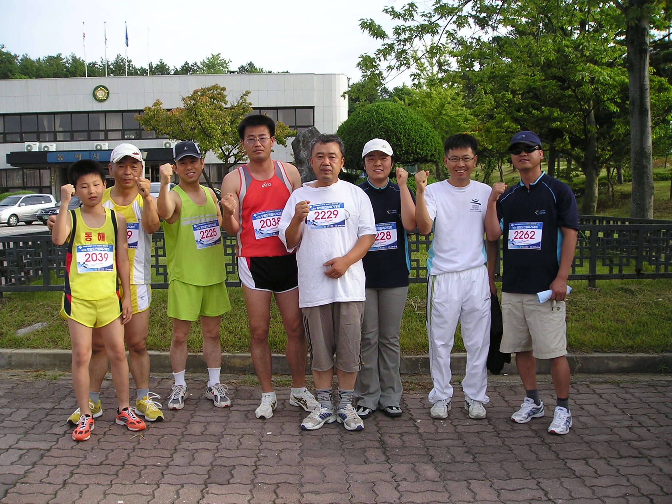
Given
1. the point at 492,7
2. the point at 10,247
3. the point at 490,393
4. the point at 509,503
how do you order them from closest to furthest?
the point at 509,503
the point at 490,393
the point at 10,247
the point at 492,7

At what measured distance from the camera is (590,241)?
23.1ft

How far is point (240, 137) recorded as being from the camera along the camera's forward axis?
4.50 m

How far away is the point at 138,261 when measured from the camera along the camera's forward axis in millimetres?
4500

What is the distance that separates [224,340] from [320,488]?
9.26 ft

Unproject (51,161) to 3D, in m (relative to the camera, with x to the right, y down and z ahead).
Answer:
(-18.38, -5.85, 35.53)

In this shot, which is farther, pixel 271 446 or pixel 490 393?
pixel 490 393

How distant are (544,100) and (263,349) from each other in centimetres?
1789

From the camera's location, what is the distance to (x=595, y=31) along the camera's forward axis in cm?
1399

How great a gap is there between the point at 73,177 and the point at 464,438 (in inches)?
137

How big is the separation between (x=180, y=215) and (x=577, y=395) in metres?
3.80

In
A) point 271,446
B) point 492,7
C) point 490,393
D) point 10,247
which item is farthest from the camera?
point 492,7

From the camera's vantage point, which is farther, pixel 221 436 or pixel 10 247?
pixel 10 247

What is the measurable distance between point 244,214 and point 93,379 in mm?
1781

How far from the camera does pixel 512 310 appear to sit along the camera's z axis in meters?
4.34

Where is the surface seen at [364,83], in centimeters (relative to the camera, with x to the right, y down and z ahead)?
(55, -330, 1080)

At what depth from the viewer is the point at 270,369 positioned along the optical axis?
4605 millimetres

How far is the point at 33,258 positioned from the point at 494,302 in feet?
18.7

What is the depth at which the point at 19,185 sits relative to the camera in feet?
129

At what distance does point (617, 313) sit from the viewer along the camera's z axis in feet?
20.9

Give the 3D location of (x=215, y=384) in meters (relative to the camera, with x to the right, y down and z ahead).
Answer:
(-1.05, 1.15, 4.79)

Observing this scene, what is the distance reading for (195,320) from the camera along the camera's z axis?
466cm

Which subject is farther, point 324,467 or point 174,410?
point 174,410
